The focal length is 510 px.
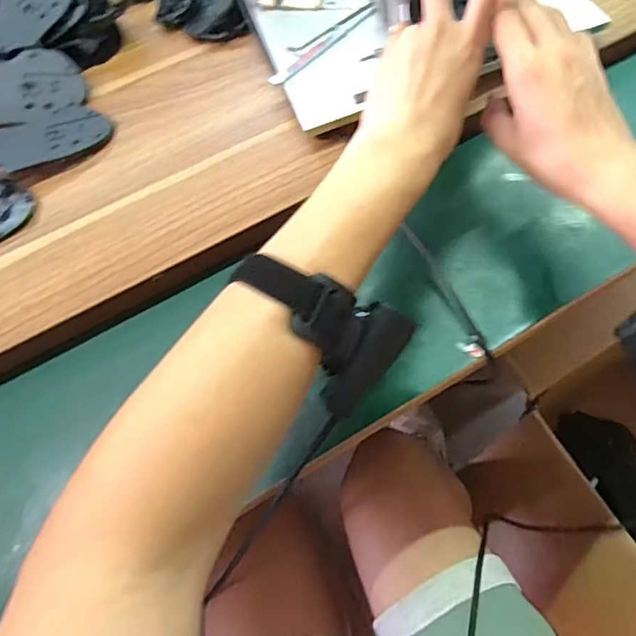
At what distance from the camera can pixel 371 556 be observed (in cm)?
50.4

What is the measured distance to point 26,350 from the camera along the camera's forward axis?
1.394 ft

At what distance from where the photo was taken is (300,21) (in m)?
0.488

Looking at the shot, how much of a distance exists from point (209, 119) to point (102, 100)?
12.3 cm

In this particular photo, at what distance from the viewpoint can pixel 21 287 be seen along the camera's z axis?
44.1 centimetres

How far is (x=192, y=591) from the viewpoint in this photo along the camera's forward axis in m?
0.241

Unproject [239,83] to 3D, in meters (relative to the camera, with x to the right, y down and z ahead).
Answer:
(-0.080, -0.244, 0.502)

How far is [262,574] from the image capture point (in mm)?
508

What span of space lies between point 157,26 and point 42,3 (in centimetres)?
11.6

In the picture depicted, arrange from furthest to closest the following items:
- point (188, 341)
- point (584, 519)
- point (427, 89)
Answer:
point (584, 519) → point (427, 89) → point (188, 341)

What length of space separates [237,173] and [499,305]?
25.5 centimetres

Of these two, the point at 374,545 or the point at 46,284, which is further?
the point at 374,545

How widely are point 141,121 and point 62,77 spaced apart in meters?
0.113

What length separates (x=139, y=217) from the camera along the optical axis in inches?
17.86

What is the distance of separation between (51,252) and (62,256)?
0.51 inches

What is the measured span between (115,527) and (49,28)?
0.545 metres

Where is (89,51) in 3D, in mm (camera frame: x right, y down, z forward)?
(-245, -288, 535)

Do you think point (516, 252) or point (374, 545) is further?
point (374, 545)

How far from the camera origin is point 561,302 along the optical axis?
1.225 feet

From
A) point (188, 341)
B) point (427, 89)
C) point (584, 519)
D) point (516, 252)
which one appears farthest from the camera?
point (584, 519)

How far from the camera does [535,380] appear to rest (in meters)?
0.677

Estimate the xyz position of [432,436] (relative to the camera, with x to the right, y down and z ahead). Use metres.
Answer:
(0.224, 0.214, 1.001)

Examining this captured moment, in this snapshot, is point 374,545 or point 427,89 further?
point 374,545
